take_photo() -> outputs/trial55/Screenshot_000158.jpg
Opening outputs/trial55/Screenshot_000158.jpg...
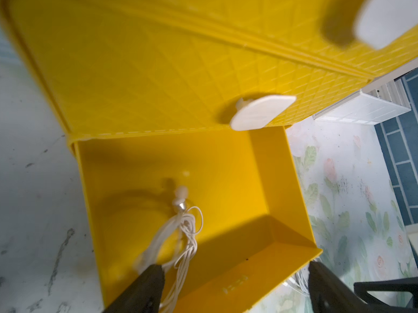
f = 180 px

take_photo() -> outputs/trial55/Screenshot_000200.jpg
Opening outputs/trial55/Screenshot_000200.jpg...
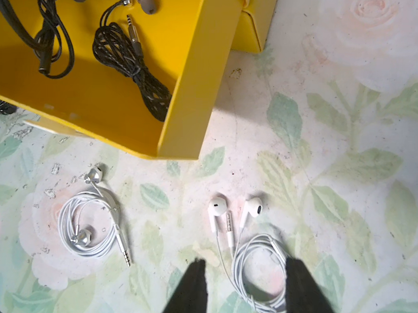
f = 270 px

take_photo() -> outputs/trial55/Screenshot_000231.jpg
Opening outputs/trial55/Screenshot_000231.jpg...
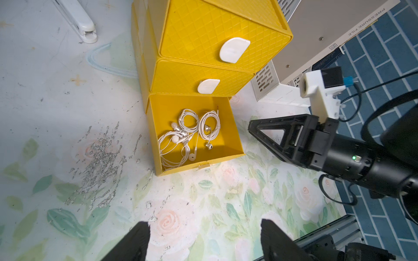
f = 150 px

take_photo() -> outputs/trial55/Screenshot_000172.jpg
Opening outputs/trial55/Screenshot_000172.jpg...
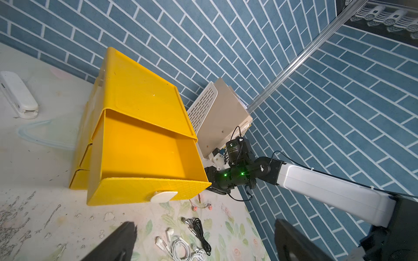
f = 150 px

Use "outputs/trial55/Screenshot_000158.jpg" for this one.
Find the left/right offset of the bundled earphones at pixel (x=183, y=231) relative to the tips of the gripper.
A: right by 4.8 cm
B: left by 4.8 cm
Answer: B
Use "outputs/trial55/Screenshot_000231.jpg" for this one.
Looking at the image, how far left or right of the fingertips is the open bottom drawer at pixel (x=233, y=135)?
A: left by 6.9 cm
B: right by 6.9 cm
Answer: B
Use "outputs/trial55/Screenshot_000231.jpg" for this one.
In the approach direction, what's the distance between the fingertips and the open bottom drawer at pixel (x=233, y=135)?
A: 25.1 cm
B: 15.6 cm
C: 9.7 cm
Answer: A
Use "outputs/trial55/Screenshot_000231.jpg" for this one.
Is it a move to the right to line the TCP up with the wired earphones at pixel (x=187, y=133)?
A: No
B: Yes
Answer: A
